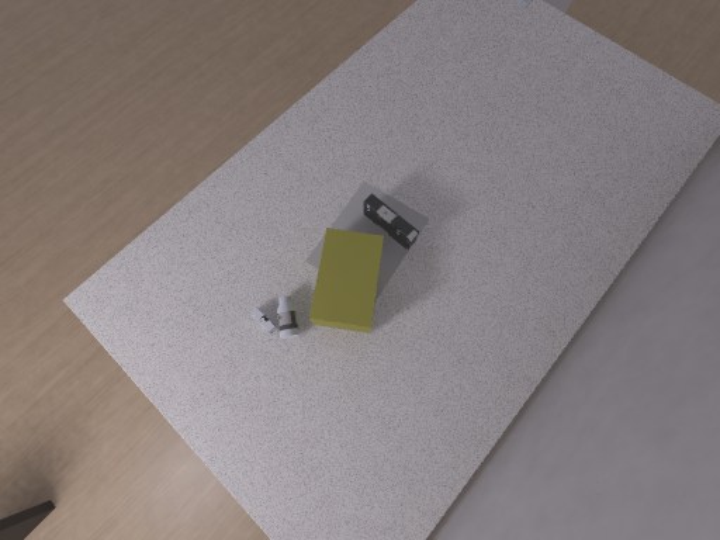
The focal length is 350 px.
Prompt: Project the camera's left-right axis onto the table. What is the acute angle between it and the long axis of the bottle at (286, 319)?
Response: 80 deg

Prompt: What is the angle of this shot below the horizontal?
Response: 73 deg

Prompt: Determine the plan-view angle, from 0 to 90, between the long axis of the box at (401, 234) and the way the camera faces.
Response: 48 deg

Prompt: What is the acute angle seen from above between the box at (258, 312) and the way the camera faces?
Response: 45 deg

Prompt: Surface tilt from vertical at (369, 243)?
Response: 90 deg

